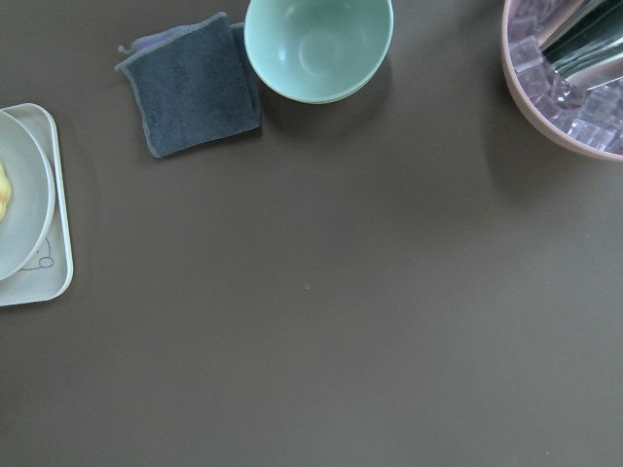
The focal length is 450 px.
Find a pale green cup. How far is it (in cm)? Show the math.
Pixel: (314, 51)
Opposite edges: (246, 51), (386, 51)
Apparent span = 386 - 246 = 140 px
Actual span ≈ 12.7 cm
Depth = focal length · actual span / apparent span = 450 · 12.7 / 140 = 40.8 cm
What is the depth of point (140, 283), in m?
0.488
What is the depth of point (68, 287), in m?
0.503
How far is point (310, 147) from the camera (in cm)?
45.7
